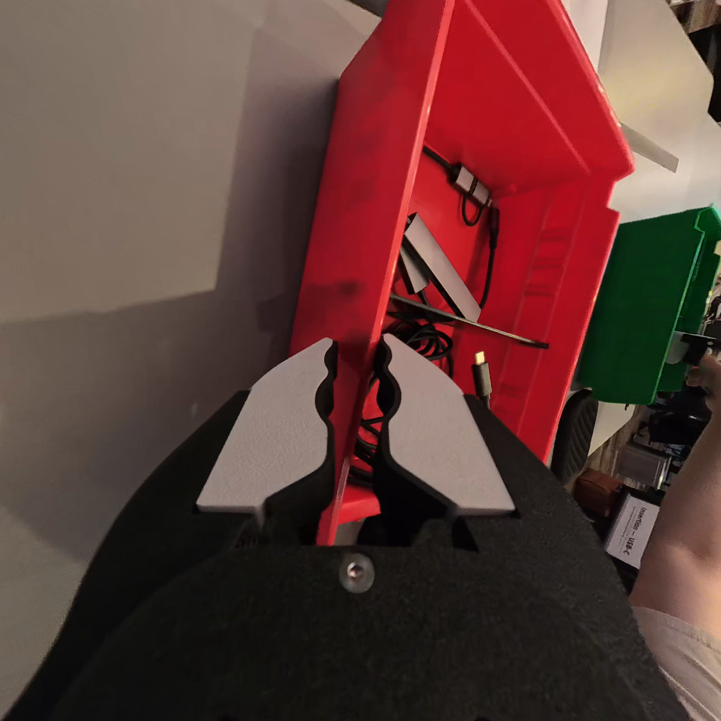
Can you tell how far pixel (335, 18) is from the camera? About 180 millimeters from the camera.
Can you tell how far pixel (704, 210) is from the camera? About 429 millimeters from the camera.
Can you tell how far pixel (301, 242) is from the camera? About 198 millimeters from the camera.
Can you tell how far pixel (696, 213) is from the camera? About 407 millimeters from the camera.
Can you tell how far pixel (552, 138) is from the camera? About 210 millimeters from the camera.
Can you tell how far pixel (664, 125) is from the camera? About 510 millimeters from the camera.
